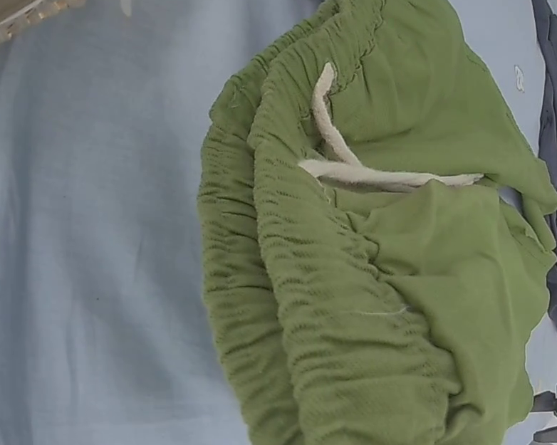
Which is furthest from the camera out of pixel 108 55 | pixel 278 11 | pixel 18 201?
pixel 278 11

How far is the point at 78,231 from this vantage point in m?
0.140

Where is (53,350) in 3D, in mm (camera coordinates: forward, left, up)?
(128, 88, -46)

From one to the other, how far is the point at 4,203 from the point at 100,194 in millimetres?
37

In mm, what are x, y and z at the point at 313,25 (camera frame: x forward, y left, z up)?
(154, -13, 86)

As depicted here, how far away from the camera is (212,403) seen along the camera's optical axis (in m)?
0.163

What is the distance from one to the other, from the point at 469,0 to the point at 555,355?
586 mm

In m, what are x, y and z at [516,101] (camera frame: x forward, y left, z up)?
(0.447, -0.323, 0.181)

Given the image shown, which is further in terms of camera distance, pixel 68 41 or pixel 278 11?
pixel 278 11

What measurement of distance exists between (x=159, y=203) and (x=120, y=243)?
2.4 centimetres

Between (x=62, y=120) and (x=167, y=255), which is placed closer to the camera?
(x=62, y=120)

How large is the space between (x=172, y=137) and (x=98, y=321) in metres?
0.084

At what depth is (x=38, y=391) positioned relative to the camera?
0.121 metres

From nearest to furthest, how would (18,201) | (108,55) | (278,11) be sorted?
(18,201), (108,55), (278,11)

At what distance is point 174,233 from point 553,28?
2.880 feet

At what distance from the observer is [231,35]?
0.617 ft

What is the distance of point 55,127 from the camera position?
136 millimetres

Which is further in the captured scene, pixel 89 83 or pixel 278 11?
pixel 278 11

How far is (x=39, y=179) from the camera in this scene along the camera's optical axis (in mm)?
132

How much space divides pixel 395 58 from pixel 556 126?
61.4cm

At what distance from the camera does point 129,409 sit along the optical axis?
141 mm

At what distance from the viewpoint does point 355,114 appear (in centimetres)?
16.8

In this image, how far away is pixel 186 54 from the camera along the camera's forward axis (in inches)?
6.79
